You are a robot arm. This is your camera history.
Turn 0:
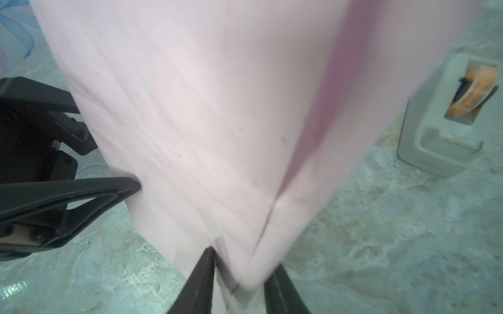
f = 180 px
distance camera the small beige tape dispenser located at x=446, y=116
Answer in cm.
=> Approximately 17.9 cm.
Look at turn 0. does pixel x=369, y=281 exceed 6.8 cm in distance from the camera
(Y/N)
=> Y
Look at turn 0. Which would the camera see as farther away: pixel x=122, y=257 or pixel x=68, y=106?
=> It's pixel x=122, y=257.
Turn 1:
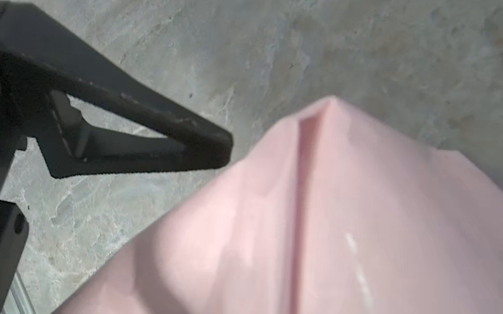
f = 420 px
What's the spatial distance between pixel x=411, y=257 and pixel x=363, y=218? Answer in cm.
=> My estimate is 0.9 cm.
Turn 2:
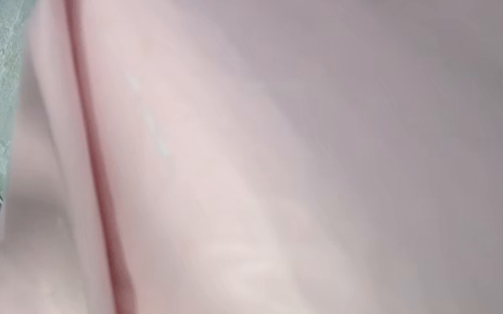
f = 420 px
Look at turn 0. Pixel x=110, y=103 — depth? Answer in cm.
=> Somewhere near 7.2 cm.
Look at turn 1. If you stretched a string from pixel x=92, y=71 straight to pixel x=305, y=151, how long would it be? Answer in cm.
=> It comes to 6.8 cm.
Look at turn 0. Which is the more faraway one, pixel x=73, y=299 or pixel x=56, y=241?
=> Pixel x=73, y=299, it's more distant.
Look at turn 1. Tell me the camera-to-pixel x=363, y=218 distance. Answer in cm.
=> 8.5 cm or so.
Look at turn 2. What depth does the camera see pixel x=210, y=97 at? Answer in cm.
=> 5.2 cm.
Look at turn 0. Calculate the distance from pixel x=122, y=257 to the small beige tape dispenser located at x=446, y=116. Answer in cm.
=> Approximately 37.7 cm.
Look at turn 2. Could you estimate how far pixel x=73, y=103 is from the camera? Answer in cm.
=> The camera is 5.6 cm from pixel x=73, y=103.
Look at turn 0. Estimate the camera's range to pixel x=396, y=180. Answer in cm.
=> Depth: 19.5 cm.
